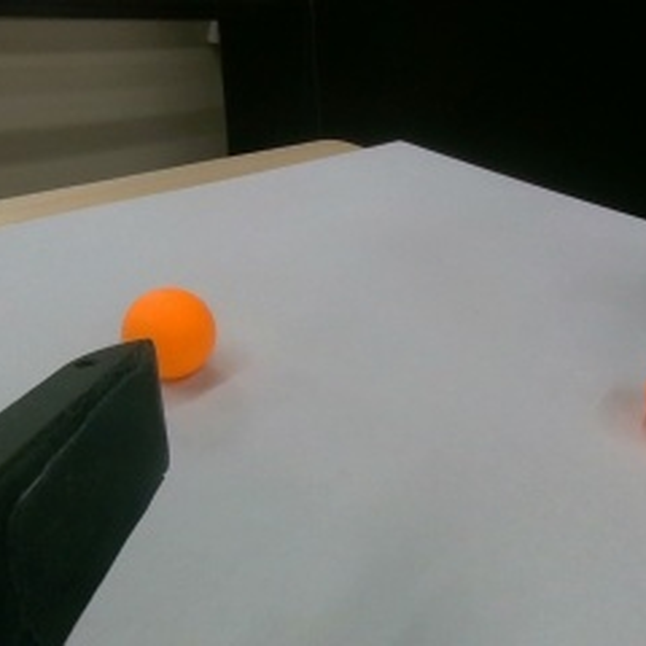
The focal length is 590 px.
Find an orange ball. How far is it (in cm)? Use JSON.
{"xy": [170, 318], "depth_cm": 25.0}
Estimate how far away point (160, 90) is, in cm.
158.3
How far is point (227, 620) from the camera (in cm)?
17.5
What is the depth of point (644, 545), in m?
0.216
